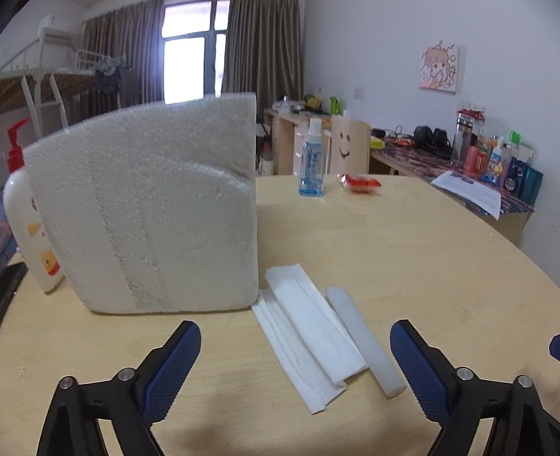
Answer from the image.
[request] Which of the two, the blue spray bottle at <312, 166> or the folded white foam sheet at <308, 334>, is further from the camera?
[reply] blue spray bottle
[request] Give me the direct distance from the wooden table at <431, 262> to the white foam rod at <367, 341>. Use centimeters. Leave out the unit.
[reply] 16.3
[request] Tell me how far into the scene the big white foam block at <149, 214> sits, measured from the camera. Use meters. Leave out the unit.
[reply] 0.139
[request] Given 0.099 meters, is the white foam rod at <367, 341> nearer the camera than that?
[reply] no
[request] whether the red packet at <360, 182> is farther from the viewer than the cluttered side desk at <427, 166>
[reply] no
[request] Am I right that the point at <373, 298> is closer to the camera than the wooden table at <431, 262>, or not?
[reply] yes
